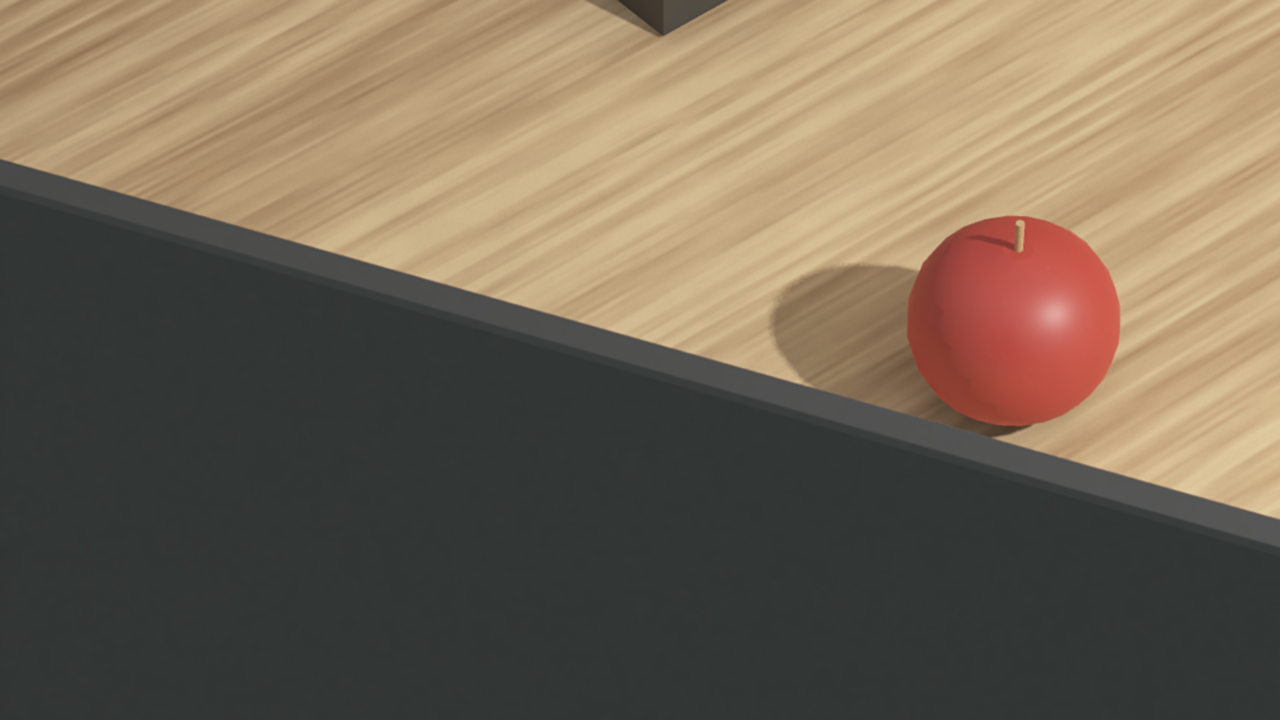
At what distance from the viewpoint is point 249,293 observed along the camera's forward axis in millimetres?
892

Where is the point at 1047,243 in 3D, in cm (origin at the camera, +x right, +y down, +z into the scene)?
(11.6, -3.3, 146.7)

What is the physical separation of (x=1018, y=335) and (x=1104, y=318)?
2.8cm

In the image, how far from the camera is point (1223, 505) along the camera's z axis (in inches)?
33.24

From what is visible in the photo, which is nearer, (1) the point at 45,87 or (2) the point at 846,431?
(2) the point at 846,431

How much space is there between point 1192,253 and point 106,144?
0.332m

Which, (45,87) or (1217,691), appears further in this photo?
(45,87)

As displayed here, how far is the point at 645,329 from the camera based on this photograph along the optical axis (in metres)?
1.522

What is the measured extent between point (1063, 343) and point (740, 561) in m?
0.578

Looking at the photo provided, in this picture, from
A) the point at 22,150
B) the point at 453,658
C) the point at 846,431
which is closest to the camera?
the point at 846,431

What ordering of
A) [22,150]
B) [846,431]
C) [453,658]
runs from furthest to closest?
[22,150] → [453,658] → [846,431]

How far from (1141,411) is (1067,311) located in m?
0.056

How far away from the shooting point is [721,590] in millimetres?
897

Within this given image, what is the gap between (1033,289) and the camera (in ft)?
4.776

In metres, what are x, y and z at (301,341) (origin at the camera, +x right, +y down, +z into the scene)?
(-0.059, -0.003, 0.895)

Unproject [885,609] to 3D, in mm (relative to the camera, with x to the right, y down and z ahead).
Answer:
(42, 43, 883)

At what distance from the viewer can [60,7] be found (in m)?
1.625

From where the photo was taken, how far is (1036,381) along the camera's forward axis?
1.459 m

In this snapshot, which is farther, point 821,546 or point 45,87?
point 45,87

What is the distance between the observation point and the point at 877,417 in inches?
33.81

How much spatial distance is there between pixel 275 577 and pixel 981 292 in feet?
1.783

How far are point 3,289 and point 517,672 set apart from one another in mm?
115

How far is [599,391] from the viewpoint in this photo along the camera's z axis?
0.874 m
